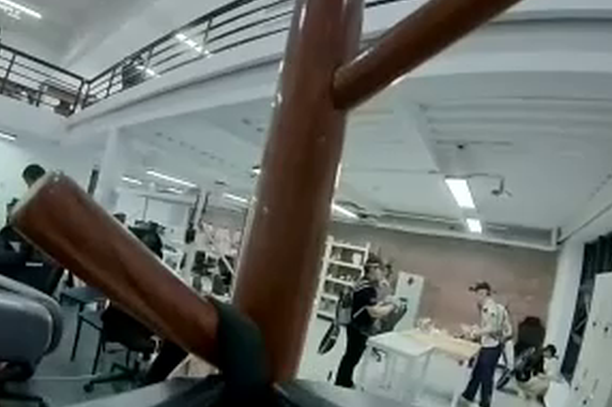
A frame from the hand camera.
Width of the slanted peg please.
(1) 0.031 metres
(2) 0.018 metres
2
